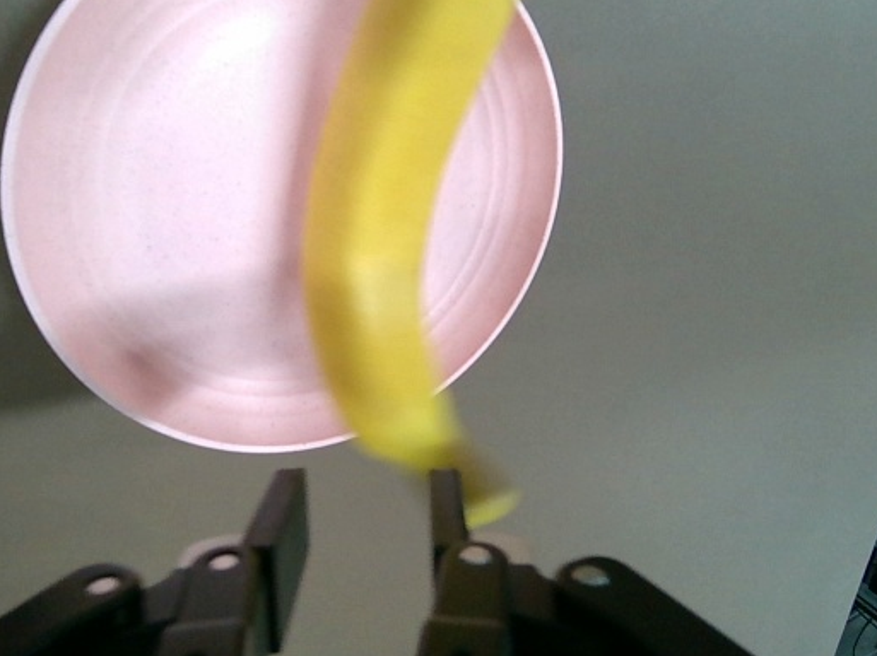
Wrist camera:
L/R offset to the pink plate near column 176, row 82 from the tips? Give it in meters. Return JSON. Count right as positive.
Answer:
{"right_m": -0.062}
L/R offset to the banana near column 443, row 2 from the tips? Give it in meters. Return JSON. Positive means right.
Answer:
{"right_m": 0.019}
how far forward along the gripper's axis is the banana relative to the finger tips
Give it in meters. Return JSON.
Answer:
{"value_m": 0.013}
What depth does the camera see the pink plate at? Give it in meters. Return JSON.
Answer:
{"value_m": 0.207}
